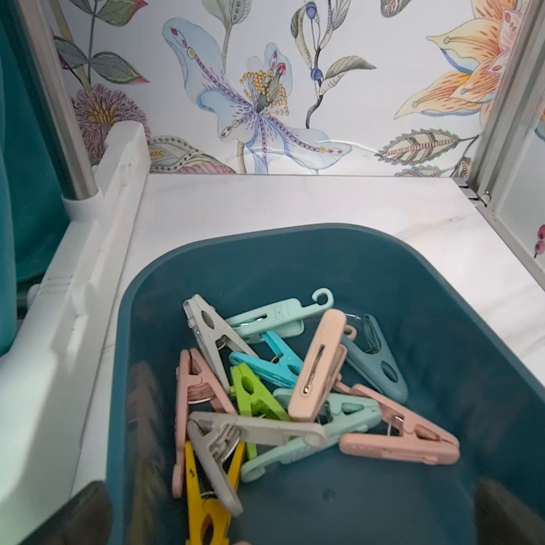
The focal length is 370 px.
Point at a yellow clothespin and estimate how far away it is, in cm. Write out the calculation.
Pixel: (209, 513)
Edges: (187, 513), (228, 513)
Span in pixels = 228 - 187 = 41 px
Physical span: about 1.7 cm
Distance from the camera = focal length * physical span / span in pixels = 370 * 1.7 / 41 = 15.3 cm
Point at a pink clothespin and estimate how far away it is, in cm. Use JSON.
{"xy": [422, 442], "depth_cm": 18.3}
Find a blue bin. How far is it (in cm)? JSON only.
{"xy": [334, 511], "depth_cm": 16.7}
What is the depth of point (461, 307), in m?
0.18
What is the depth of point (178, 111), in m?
0.44
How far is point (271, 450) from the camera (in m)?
0.18
